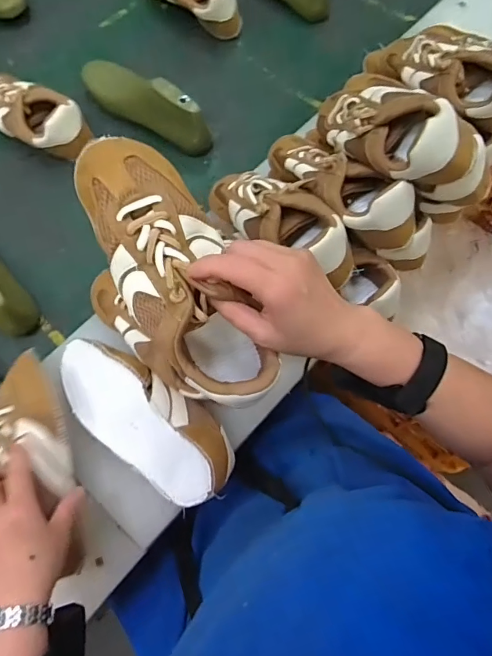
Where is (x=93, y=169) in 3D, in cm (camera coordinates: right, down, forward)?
(-11.4, -11.9, 34.1)

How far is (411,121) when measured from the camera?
491mm

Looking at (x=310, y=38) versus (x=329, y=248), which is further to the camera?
(x=310, y=38)

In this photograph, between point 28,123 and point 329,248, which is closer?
point 329,248

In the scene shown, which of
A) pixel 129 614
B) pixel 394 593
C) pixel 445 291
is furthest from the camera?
pixel 445 291

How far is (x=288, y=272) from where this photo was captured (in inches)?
12.02

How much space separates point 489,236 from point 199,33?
2.429 ft

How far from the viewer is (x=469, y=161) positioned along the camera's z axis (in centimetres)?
45.9

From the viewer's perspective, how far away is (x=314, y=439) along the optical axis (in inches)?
21.19

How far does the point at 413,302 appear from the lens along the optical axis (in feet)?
3.063

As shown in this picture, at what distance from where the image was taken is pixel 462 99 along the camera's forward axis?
56.7 centimetres

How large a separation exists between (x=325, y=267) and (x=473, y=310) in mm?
587

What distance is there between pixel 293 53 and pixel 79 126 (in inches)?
16.09

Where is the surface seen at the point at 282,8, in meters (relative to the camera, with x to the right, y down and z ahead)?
(0.066, -0.581, 0.829)

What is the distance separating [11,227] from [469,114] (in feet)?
2.068

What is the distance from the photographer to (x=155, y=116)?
2.205ft

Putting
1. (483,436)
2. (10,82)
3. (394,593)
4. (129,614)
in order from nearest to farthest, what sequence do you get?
(394,593)
(483,436)
(129,614)
(10,82)

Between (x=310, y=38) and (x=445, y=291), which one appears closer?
(x=310, y=38)

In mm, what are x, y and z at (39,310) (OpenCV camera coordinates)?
(-288, -25, 634)

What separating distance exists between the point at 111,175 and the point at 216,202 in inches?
10.10

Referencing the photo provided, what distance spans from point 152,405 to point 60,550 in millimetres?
160

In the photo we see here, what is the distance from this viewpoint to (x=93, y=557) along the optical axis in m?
0.484

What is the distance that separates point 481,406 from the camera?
0.355 metres
